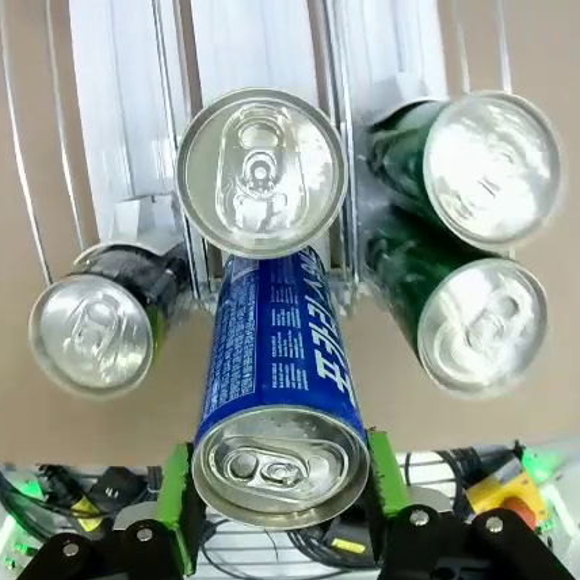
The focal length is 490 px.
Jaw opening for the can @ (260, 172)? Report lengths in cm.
approx. 5.1 cm
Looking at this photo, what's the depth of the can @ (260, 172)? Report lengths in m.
approx. 0.140 m
